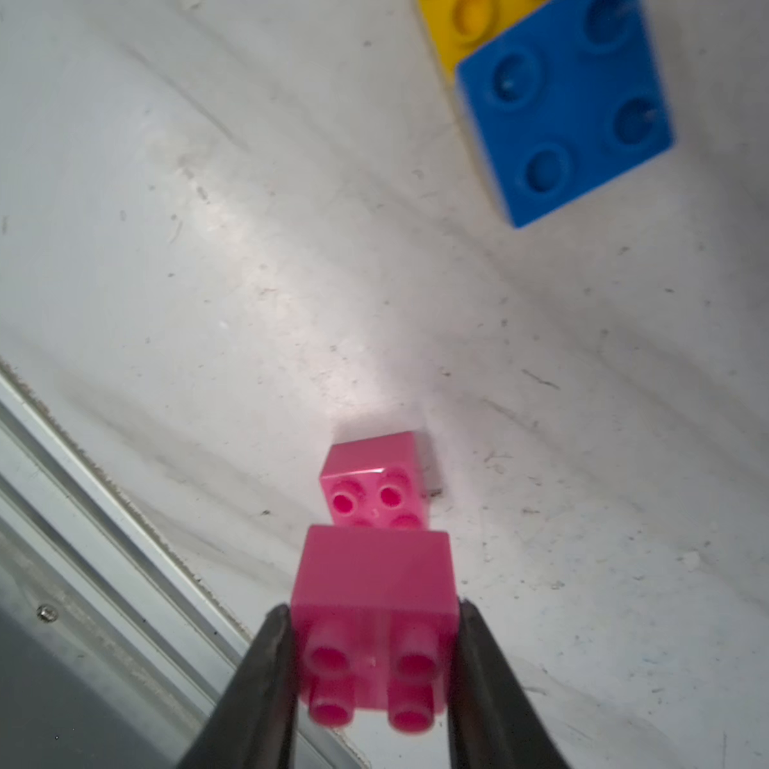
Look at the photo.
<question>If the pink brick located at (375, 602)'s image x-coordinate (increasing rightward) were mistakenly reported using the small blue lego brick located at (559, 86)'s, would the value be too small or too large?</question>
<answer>too large</answer>
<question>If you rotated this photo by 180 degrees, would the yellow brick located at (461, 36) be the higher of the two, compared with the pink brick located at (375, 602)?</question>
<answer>no</answer>
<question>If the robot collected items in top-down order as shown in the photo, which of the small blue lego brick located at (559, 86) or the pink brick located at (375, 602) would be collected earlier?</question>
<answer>the small blue lego brick</answer>
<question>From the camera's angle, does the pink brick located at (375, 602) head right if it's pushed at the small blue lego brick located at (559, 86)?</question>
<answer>yes</answer>
